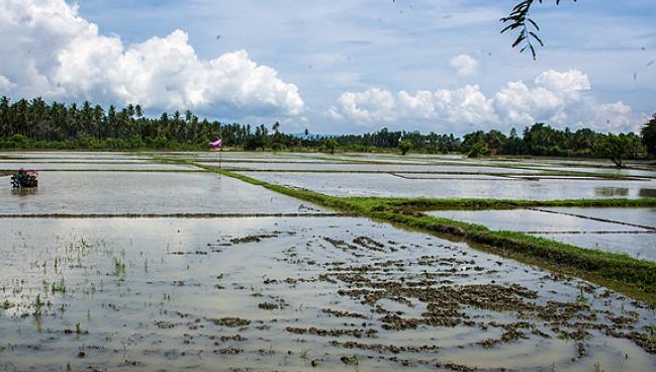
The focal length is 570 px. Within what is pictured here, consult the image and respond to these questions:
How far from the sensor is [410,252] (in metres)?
11.6

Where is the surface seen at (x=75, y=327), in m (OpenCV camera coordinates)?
(-2.86, 1.59, 6.34)

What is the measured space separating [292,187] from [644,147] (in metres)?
72.7

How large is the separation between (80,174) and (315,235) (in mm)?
22046

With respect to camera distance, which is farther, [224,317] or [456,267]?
[456,267]

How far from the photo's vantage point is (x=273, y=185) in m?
25.8

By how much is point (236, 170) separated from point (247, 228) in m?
23.5

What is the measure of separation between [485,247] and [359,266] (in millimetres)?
3904

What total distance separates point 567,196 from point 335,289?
19554mm

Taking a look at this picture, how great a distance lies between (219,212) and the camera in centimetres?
1669

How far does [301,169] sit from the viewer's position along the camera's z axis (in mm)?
41096

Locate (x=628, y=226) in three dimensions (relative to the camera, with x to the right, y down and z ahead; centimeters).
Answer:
(840, 114, 1624)

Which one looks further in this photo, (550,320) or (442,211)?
(442,211)

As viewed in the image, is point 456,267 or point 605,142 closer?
point 456,267

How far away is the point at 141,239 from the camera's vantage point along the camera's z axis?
39.6ft

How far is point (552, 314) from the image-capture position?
7484mm

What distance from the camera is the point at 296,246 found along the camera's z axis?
1181cm

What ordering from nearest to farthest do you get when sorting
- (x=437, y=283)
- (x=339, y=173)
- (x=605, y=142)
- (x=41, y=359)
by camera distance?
1. (x=41, y=359)
2. (x=437, y=283)
3. (x=339, y=173)
4. (x=605, y=142)

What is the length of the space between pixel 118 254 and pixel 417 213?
9156mm

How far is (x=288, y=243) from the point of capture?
12139 millimetres

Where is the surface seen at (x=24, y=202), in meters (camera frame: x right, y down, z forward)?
(-9.85, 0.55, 18.07)

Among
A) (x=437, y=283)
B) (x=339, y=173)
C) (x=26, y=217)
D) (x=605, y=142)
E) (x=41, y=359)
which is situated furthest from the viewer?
(x=605, y=142)

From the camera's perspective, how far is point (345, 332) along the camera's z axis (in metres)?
6.47
